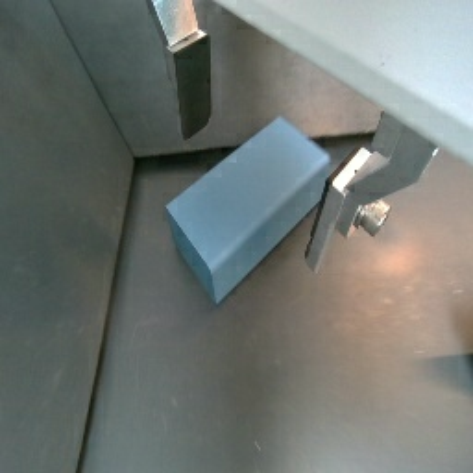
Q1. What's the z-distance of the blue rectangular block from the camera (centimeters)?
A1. 16.9

